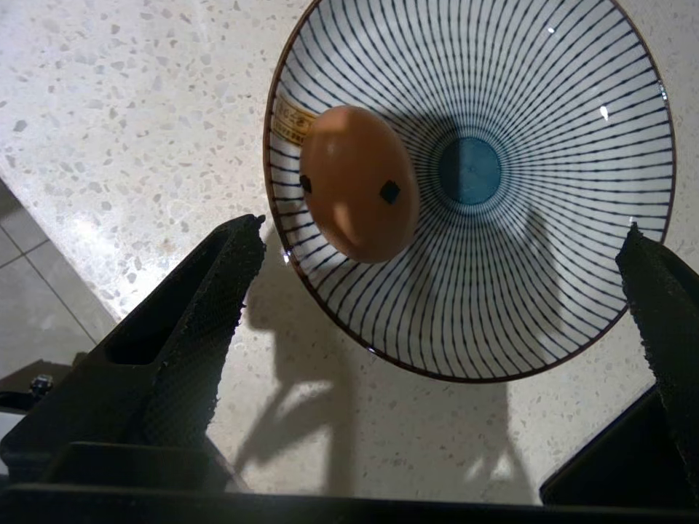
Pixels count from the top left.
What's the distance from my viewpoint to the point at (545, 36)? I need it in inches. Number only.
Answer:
7.5
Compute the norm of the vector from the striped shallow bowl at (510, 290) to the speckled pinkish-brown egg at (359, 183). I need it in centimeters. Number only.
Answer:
9.6
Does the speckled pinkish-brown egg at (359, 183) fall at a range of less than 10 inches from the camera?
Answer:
Yes
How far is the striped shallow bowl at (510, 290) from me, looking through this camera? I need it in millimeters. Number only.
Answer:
209
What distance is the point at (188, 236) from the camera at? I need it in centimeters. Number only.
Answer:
19.2
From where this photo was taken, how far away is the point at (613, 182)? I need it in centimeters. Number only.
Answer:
20.3
